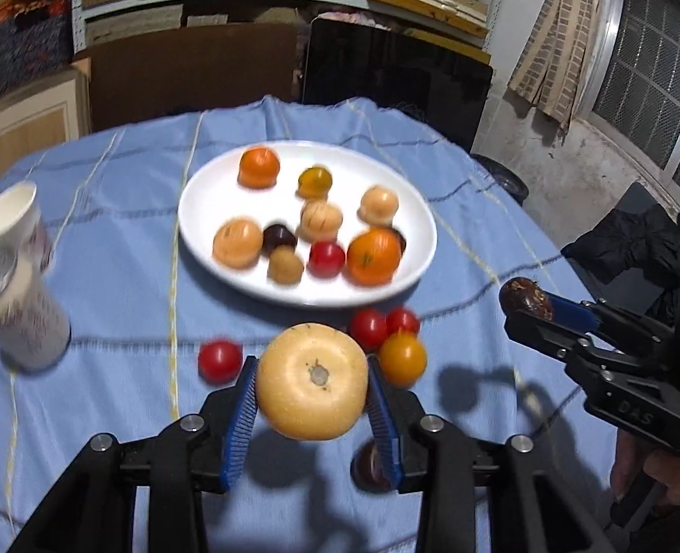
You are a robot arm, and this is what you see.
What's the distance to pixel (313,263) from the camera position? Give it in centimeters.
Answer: Approx. 25.6 centimeters.
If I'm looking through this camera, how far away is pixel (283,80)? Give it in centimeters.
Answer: Approx. 107.6 centimeters.
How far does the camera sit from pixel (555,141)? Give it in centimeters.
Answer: Approx. 113.6 centimeters.
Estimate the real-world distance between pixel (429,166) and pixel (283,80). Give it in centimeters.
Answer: Approx. 93.6 centimeters.
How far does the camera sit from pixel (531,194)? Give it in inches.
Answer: Approx. 53.7 inches.
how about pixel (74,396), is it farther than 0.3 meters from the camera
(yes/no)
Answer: No.
